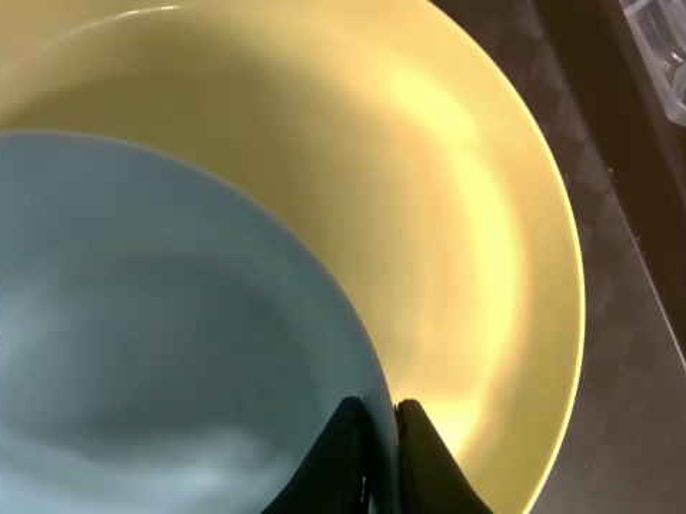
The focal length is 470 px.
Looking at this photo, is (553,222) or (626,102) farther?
(626,102)

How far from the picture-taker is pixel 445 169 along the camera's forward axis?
128 millimetres

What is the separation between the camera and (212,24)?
4.88 inches

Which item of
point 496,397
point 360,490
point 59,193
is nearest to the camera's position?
point 360,490

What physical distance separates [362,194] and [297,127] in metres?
0.025

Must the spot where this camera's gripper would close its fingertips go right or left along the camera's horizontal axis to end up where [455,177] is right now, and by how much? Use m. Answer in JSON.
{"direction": "right", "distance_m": 0.024}

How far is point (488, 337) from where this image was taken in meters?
0.125

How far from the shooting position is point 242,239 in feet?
0.362

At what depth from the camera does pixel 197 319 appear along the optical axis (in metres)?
0.115

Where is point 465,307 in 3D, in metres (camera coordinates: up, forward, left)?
(-0.014, 0.127, -0.034)

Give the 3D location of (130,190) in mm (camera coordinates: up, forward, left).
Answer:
(14, 103, 45)

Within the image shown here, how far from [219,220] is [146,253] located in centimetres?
1.9

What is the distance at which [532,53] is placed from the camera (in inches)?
5.53

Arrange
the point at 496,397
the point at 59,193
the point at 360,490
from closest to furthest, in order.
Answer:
the point at 360,490
the point at 59,193
the point at 496,397

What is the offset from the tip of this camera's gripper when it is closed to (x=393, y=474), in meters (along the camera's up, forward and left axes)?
(-0.004, -0.016, -0.002)

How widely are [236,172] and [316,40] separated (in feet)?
0.135

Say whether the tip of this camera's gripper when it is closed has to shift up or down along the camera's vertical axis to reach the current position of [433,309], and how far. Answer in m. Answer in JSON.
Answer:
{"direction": "up", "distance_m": 0.019}

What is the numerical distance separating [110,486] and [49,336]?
3.8 cm

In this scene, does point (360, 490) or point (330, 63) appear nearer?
point (360, 490)

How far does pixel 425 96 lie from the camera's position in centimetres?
12.6

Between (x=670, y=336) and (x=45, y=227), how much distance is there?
0.177 meters

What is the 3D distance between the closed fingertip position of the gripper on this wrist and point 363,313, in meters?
0.037

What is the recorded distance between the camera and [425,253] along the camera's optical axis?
0.421 ft

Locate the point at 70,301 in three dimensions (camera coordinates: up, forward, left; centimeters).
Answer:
(-1.0, 11.2, 6.3)

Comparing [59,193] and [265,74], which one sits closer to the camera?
[59,193]

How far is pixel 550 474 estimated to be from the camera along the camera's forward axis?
13.7 centimetres

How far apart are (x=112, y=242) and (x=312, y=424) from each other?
0.206ft
